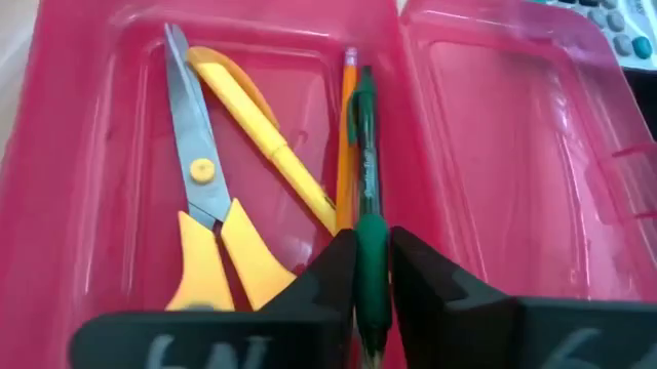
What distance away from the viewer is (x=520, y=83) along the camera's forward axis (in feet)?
0.710

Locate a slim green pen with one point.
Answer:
[365, 154]

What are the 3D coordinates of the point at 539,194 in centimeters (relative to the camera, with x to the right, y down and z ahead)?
(12.0, 0.5, 18.8)

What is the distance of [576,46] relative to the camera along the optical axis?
214 mm

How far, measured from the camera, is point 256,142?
14.7 cm

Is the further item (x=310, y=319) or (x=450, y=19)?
(x=450, y=19)

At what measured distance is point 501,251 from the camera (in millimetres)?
170

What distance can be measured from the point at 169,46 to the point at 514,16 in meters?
0.197

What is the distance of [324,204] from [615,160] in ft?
0.595

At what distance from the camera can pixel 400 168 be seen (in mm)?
155

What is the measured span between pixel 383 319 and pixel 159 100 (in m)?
0.131

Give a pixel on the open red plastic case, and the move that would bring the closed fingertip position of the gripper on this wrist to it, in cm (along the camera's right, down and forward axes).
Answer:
(92, 154), offset (-10.6, -3.1, 2.4)

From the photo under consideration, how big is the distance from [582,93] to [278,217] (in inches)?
8.31

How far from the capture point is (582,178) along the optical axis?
0.642 ft

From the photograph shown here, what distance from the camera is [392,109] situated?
0.525ft

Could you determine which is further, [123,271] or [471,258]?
[471,258]

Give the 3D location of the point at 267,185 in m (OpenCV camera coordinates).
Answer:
(-0.027, 0.000, 0.147)

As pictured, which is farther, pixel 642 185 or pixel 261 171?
pixel 642 185

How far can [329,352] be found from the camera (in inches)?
1.56
